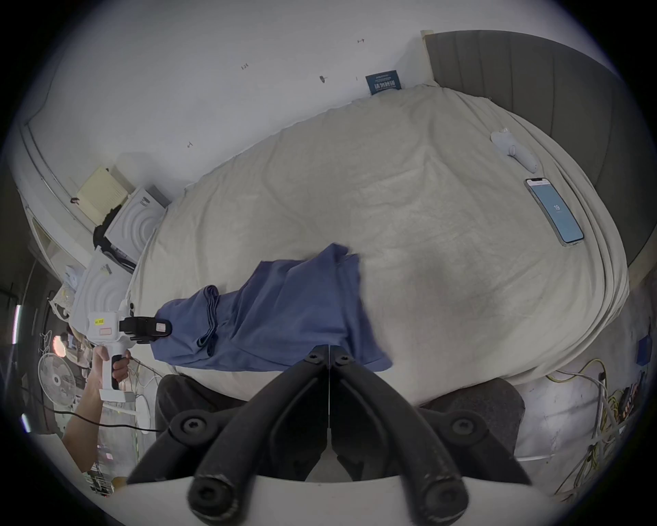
The spot at x=163, y=216 is at a depth of 1.025 m.
In camera coordinates, the spot at x=315, y=166 has a depth of 0.458 m.
Comparing the spot at x=340, y=93 and the spot at x=373, y=226, the smaller distance from the camera belongs to the spot at x=373, y=226.
Comparing the spot at x=478, y=325 and the spot at x=209, y=202, the more distant object is the spot at x=209, y=202.
The real-world distance between the spot at x=373, y=226 and the spot at x=315, y=166 is approximately 0.271 m.
The spot at x=222, y=143 sits 1.008 m from the camera.
